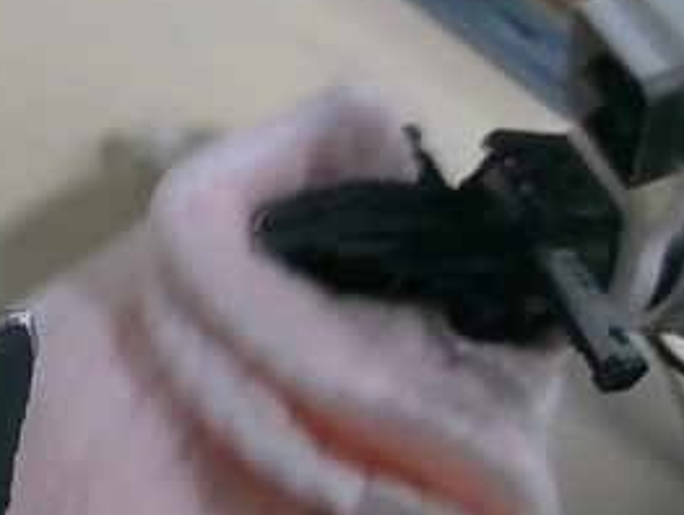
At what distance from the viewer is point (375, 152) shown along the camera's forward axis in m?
0.310

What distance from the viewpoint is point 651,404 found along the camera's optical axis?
0.384 meters

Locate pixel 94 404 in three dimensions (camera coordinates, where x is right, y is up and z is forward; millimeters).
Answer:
(-49, -29, 202)

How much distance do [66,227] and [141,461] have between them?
0.257 feet

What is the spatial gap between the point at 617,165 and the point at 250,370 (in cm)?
11.1

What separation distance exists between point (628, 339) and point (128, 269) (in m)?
0.125

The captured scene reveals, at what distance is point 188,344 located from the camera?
22.1 centimetres

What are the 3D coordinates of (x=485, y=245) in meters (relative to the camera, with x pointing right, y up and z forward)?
(0.039, 0.003, 0.282)

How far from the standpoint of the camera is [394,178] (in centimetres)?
30.3

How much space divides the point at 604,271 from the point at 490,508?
0.091 meters

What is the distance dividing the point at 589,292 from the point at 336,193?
71mm

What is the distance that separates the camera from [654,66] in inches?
9.59

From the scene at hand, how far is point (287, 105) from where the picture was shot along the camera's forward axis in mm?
376

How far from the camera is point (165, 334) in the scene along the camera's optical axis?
222 mm

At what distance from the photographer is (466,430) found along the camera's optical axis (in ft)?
0.738

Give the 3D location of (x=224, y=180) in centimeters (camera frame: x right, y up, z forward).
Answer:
(-2.9, 1.9, 25.3)

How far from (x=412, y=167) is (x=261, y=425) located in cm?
12.2

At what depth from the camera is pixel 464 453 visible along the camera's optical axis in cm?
22.0
